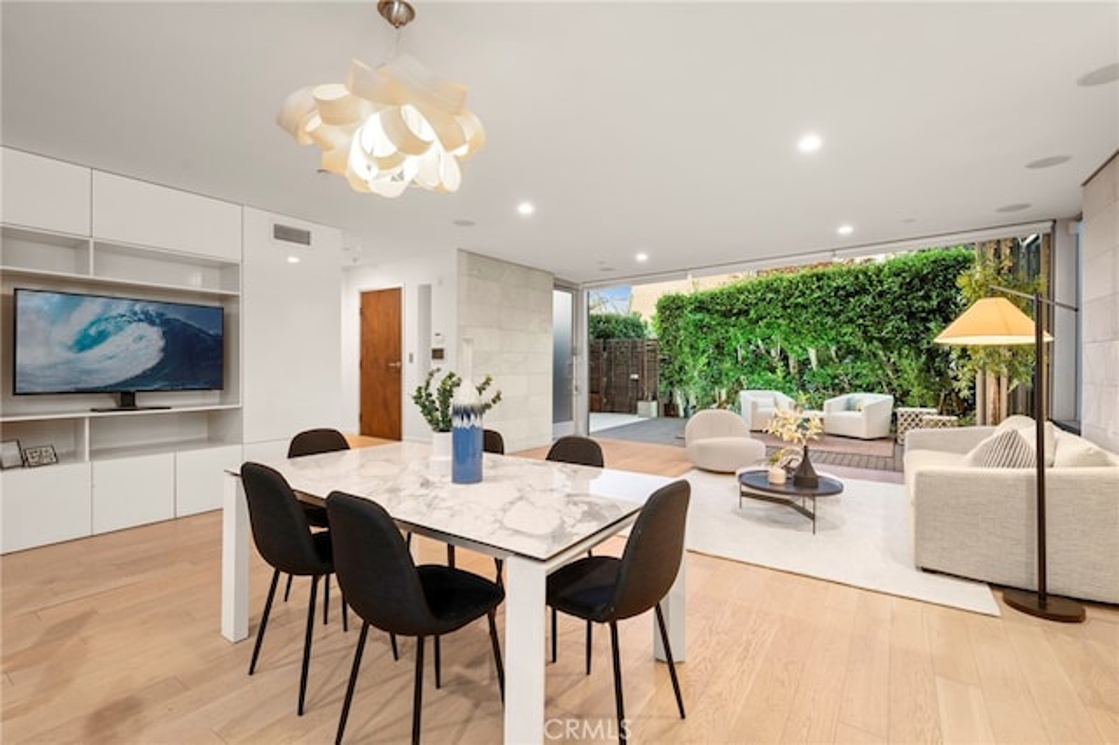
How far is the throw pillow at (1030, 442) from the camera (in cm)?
297.1
